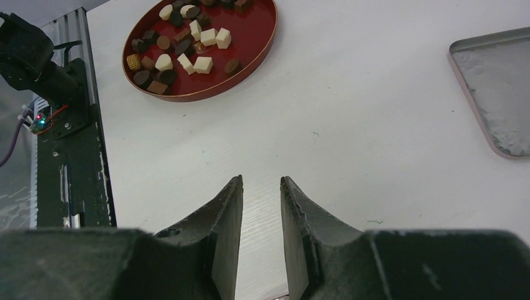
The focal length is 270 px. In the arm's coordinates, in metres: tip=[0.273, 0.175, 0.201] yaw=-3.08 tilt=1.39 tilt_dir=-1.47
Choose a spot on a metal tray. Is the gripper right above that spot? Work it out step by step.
Metal tray: at (488, 57)
Where the gripper would land: (293, 241)
Gap right in the image ≈ 0.281 m
Gap up in the image ≈ 0.234 m
Image right, in the arm's axes = (cos(yaw), sin(yaw)) = (cos(-3.08), sin(-3.08)) = (-0.998, -0.062)
Image up, in the arm's axes = (-sin(yaw), cos(yaw)) = (0.062, -0.998)
Move = gap right × image right + gap up × image up = 0.281 × (-0.998, -0.062) + 0.234 × (0.062, -0.998) = (-0.266, -0.251) m
Target = tip + move = (0.273, 0.175) + (-0.266, -0.251) = (0.007, -0.076) m
Distance to move = √((-0.266)² + (-0.251)²) = 0.366 m
Lined up (within 0.02 m)? 0.366 ≥ 0.02, so no
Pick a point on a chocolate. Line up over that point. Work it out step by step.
Chocolate: at (234, 67)
Where the gripper would land: (293, 241)
Gap right in the image ≈ -0.082 m
Gap up in the image ≈ 0.274 m
Image right, in the arm's axes = (cos(yaw), sin(yaw)) = (cos(-3.08), sin(-3.08)) = (-0.998, -0.062)
Image up, in the arm's axes = (-sin(yaw), cos(yaw)) = (0.062, -0.998)
Move = gap right × image right + gap up × image up = -0.082 × (-0.998, -0.062) + 0.274 × (0.062, -0.998) = (0.099, -0.268) m
Target = tip + move = (0.273, 0.175) + (0.099, -0.268) = (0.372, -0.093) m
Distance to move = √(0.099² + (-0.268)²) = 0.286 m
Lined up before moving (within 0.02 m)? 0.286 ≥ 0.02, so no
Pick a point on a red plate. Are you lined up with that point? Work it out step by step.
Red plate: at (250, 25)
Where the gripper would land: (293, 241)
Gap right in the image ≈ -0.060 m
Gap up in the image ≈ 0.386 m
Image right, in the arm's axes = (cos(yaw), sin(yaw)) = (cos(-3.08), sin(-3.08)) = (-0.998, -0.062)
Image up, in the arm's axes = (-sin(yaw), cos(yaw)) = (0.062, -0.998)
Move = gap right × image right + gap up × image up = -0.060 × (-0.998, -0.062) + 0.386 × (0.062, -0.998) = (0.084, -0.382) m
Target = tip + move = (0.273, 0.175) + (0.084, -0.382) = (0.357, -0.207) m
Distance to move = √(0.084² + (-0.382)²) = 0.391 m
Lined up (within 0.02 m)? 0.391 ≥ 0.02, so no
